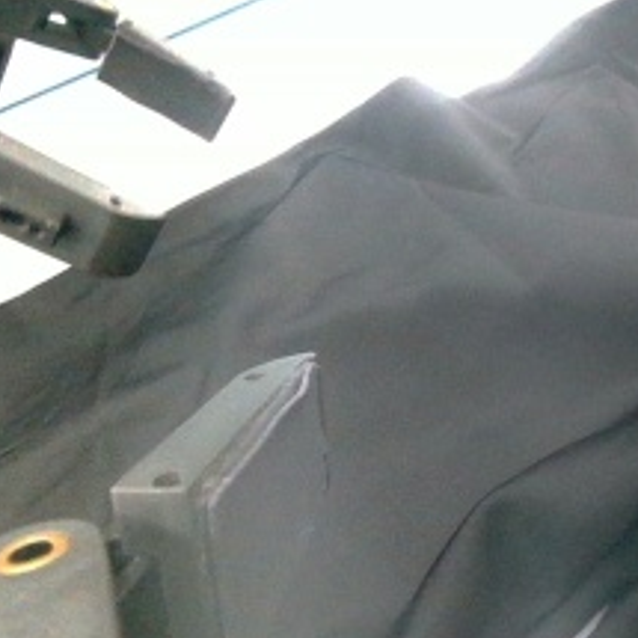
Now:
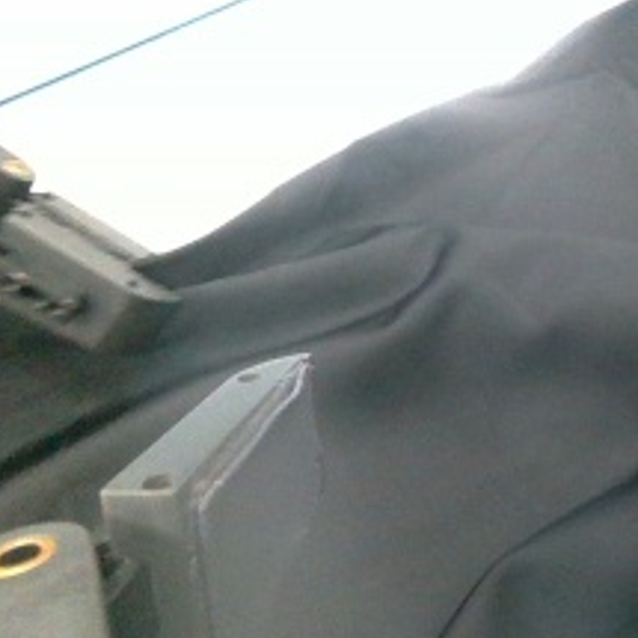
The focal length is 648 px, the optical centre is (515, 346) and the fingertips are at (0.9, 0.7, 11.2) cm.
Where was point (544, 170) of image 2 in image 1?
[537, 152]
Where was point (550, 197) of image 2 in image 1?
[543, 177]
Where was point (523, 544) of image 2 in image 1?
[506, 483]
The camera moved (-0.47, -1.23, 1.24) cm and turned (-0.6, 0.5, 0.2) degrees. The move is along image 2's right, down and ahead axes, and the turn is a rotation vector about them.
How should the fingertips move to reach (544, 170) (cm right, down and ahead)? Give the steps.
In image 1: (537, 152)
Lens distortion: small
Corrected for the turn = (537, 152) rotated by (0.6, -0.5, -0.2) degrees = (531, 145)
Disparity in y = 145 - 170 = -25 px
Pixels from centre = 145 - 346 = -201 px
Depth = (focal length × move down - pixels from centre × move ahead) / disparity = (648 × (-1.23) - (-201) × 1.24) / (-25) = (-797.04 - (-249.24)) / (-25) = -547.8 / (-25) = 21.9 cm
Right of the camera = (x - centre x) × depth / focal length = (544 - 515) × 21.9 / 648 = 1.0 cm
Down from the camera = (y - centre y) × depth / focal length = (170 - 346) × 21.9 / 648 = -5.9 cm
From the fingertips = (right, down, depth) - fingertips = (1.0, -5.9, 21.9) - (0.9, 0.7, 11.2) = (0.1, -6.6, 10.7) cm
Between the fingers? no
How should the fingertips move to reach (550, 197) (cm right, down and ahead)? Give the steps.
In image 1: (543, 177)
Lens distortion: small
Corrected for the turn = (543, 177) rotated by (0.6, -0.5, -0.2) degrees = (537, 170)
Disparity in y = 170 - 197 = -27 px
Pixels from centre = 170 - 346 = -176 px
Depth = (focal length × move down - pixels from centre × move ahead) / disparity = (648 × (-1.23) - (-176) × 1.24) / (-27) = (-797.04 - (-218.24)) / (-27) = -578.8 / (-27) = 21.4 cm
Right of the camera = (x - centre x) × depth / focal length = (550 - 515) × 21.4 / 648 = 1.2 cm
Down from the camera = (y - centre y) × depth / focal length = (197 - 346) × 21.4 / 648 = -4.9 cm
From the fingertips = (right, down, depth) - fingertips = (1.2, -4.9, 21.4) - (0.9, 0.7, 11.2) = (0.3, -5.6, 10.2) cm
Between the fingers? no
